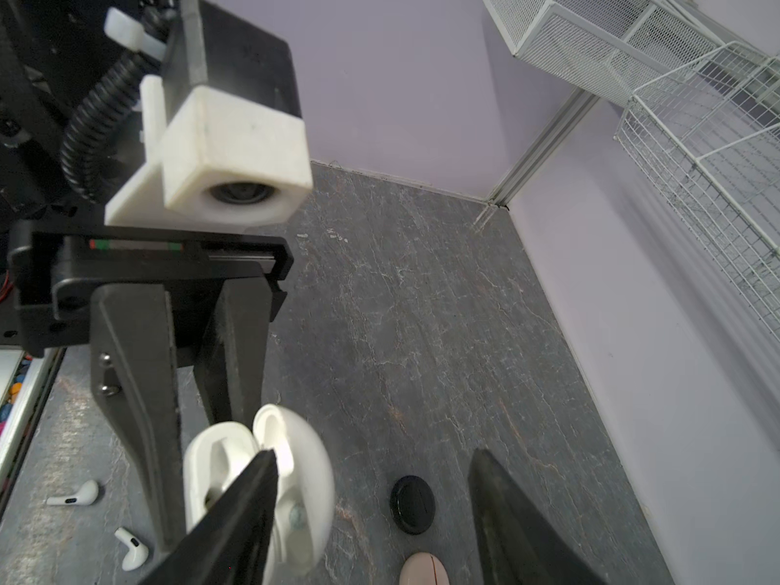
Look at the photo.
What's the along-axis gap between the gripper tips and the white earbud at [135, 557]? Estimated 0.078 m.
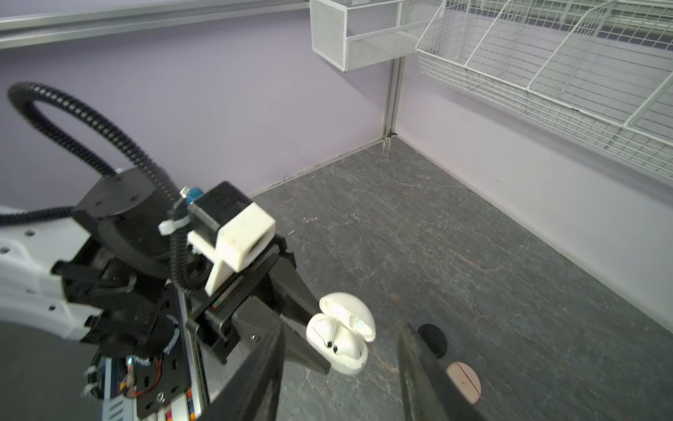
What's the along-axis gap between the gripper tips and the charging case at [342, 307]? Estimated 0.063 m.
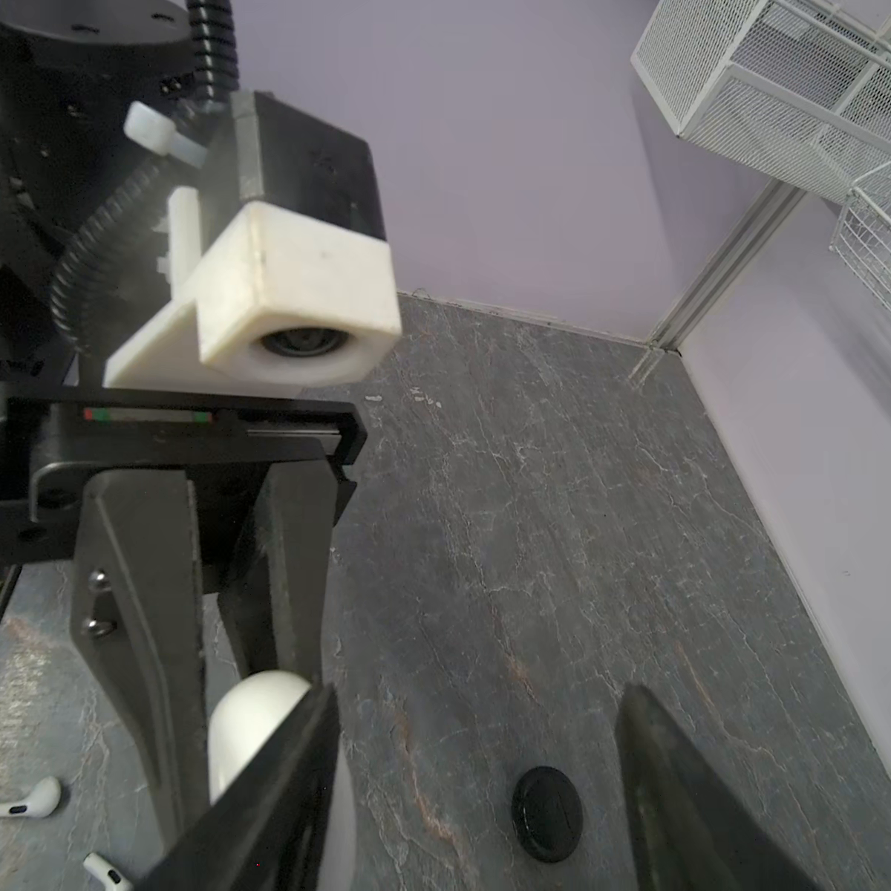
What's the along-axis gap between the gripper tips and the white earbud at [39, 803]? Estimated 0.090 m.
